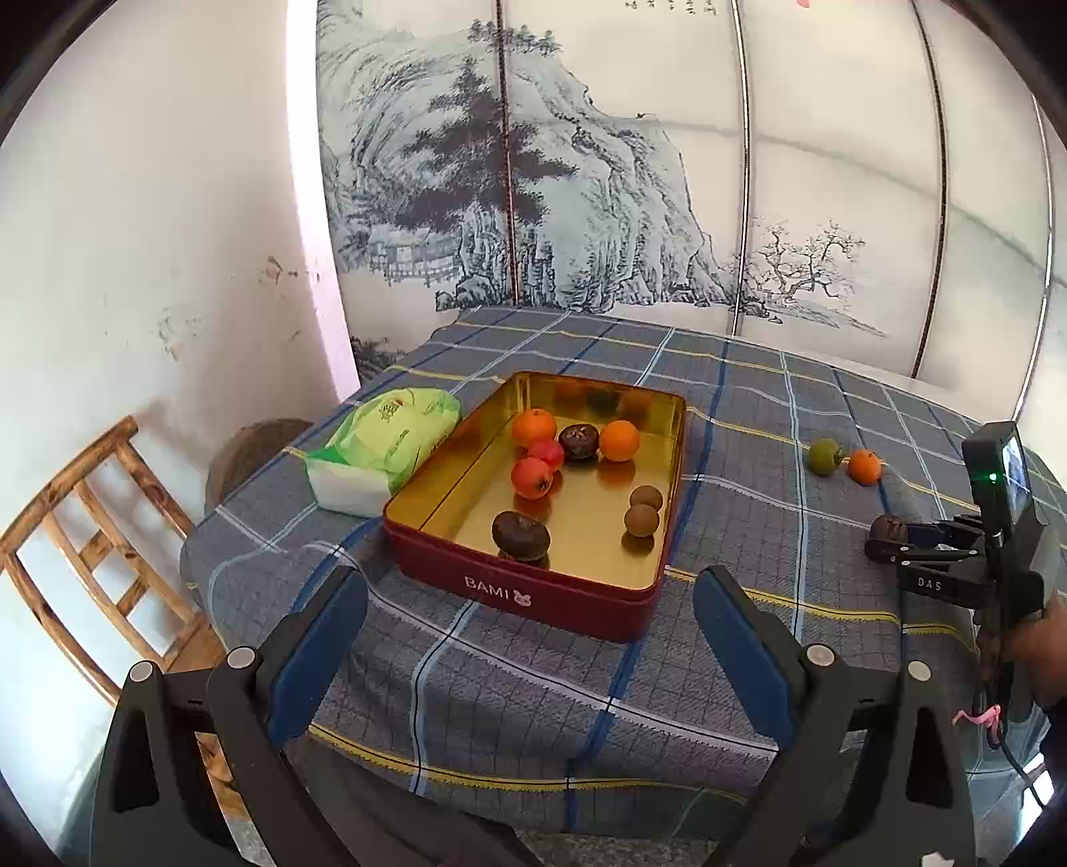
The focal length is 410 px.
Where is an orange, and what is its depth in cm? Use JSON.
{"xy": [620, 441], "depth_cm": 35.1}
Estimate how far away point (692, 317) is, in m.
0.813
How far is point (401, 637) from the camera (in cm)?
22.4
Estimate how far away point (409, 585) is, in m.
0.261
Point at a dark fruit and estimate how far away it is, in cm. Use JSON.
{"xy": [520, 537], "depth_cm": 25.7}
